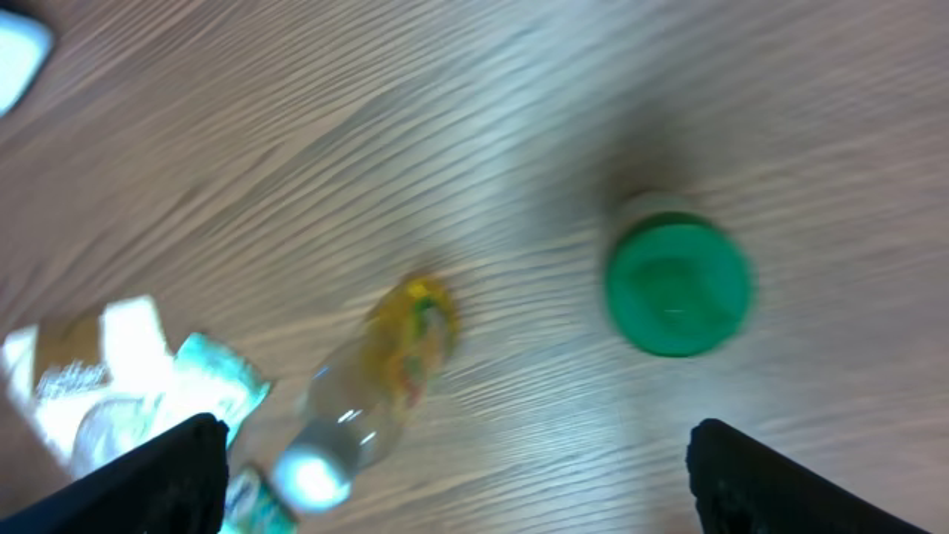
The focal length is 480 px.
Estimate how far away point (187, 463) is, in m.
0.08
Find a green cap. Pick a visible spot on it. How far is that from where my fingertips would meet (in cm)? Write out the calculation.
Where the fingertips would meet: at (469, 441), depth ≈ 9.5 cm
Green cap: at (679, 288), depth ≈ 21.3 cm
Ahead = object depth - fingertip depth = 21.3 - 9.5 = 11.8 cm
Right of the fingertips ≈ 9.3 cm
Down from the fingertips ≈ -2.4 cm
Distance = sqrt(ahead^2 + right^2 + down^2) = sqrt(11.8^2 + 9.3^2 + (-2.4)^2) = 15.2 cm
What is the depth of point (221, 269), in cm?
36.6
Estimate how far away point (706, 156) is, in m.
0.27
